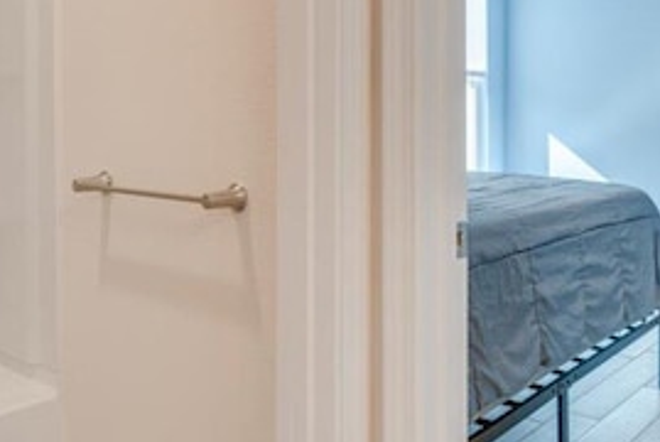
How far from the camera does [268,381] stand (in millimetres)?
1293

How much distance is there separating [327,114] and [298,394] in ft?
1.42

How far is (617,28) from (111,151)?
359 centimetres

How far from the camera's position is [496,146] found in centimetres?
486

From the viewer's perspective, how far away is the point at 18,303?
1931 mm

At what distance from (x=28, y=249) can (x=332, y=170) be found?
1.10 m

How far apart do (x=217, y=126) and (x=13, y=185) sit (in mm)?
834

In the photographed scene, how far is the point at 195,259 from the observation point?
1.41 metres

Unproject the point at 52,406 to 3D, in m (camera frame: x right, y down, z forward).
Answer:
(-0.64, 0.42, 1.84)

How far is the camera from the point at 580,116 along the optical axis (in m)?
4.46

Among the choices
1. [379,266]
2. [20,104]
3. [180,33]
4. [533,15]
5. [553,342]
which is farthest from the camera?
[533,15]

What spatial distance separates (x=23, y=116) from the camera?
1827 mm

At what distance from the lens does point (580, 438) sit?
2.62m

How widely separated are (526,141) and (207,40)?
3.80 metres

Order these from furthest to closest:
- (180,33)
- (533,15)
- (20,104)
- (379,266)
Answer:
1. (533,15)
2. (20,104)
3. (180,33)
4. (379,266)

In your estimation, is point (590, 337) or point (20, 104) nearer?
point (20, 104)

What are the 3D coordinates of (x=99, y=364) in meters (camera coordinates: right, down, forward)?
(-0.50, 0.30, 1.71)

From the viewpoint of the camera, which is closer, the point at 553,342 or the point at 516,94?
the point at 553,342

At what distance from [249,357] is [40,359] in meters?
0.80

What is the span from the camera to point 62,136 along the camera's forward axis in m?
1.74

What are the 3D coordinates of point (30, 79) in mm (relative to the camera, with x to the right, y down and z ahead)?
(-727, -353, 1783)

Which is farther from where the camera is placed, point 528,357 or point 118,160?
point 528,357

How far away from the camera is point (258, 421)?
1.32 m
